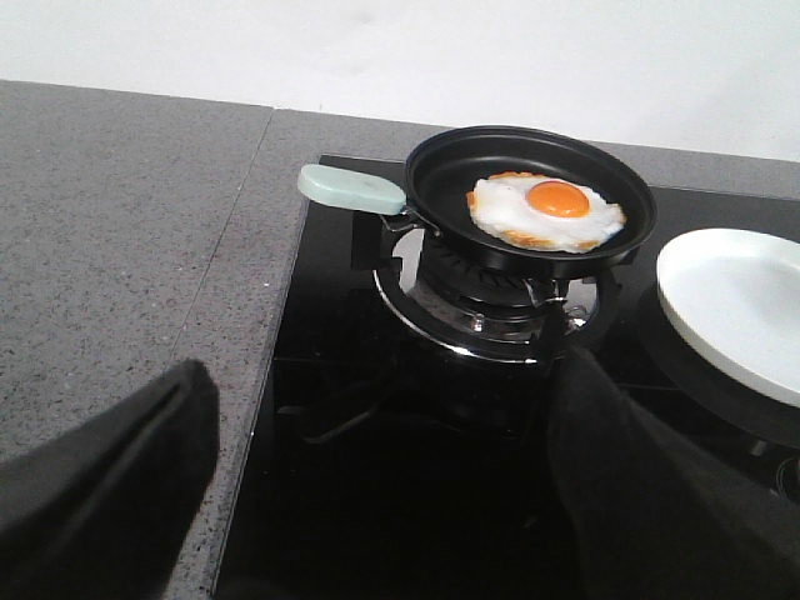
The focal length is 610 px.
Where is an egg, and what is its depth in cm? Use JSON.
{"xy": [531, 211], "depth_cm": 40.5}
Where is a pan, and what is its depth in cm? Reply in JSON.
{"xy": [445, 165], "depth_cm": 44.6}
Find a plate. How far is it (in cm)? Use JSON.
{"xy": [729, 281], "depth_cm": 48.0}
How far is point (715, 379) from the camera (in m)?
0.40
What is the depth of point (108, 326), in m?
0.39
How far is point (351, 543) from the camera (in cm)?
29.3
